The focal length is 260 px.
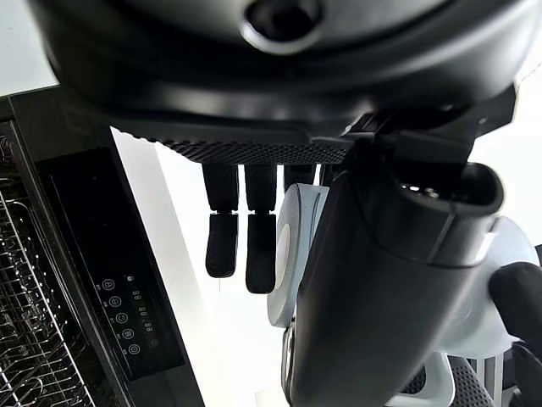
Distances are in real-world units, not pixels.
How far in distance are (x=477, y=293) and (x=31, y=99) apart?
446mm

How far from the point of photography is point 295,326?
0.331ft

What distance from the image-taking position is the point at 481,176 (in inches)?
2.40

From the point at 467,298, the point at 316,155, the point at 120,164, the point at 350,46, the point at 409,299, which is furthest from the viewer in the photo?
the point at 120,164

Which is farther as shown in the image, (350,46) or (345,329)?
(345,329)

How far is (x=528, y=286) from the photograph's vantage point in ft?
0.337

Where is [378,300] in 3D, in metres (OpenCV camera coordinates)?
(0.026, 0.024, 0.070)

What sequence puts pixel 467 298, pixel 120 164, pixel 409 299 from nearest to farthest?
pixel 409 299, pixel 467 298, pixel 120 164

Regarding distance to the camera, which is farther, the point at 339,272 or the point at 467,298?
the point at 467,298

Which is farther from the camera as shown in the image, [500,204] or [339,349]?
[339,349]

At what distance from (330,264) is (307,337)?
0.102ft

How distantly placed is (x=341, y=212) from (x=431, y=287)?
0.029m

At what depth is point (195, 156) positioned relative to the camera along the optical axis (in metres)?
0.087

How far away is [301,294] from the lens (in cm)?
9.0

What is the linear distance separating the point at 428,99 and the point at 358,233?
0.033m

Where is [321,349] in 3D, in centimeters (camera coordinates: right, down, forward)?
(1.3, 4.5, 8.4)

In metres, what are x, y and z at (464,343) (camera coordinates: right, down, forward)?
(0.085, 0.061, 0.119)

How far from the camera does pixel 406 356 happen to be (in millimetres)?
77

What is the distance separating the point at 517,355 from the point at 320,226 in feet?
0.355

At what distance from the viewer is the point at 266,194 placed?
136mm

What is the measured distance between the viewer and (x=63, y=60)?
49 mm

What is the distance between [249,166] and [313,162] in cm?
3.6

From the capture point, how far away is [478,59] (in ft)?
0.148
